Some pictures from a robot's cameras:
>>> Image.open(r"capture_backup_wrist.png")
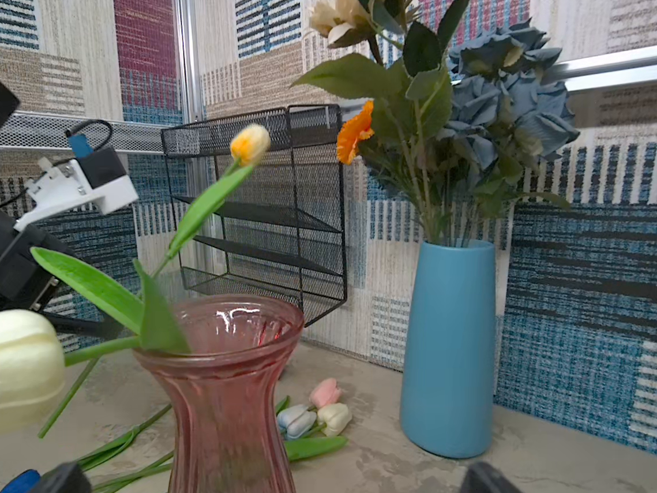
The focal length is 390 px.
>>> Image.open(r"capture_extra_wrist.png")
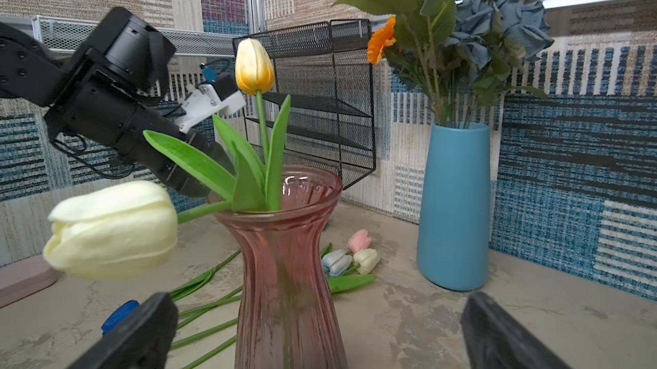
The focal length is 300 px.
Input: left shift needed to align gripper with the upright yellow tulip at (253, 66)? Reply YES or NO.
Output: YES.
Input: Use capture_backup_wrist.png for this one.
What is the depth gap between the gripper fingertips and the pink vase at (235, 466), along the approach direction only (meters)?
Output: The approach-axis offset between the TCP and the pink vase at (235, 466) is 0.078 m.
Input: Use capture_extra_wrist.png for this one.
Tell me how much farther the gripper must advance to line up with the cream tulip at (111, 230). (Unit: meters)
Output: The approach-axis offset between the TCP and the cream tulip at (111, 230) is 0.018 m.
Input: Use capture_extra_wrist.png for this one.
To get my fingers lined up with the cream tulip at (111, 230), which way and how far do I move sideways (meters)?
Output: The side offset from the fingertips to the cream tulip at (111, 230) works out to 0.070 m left.
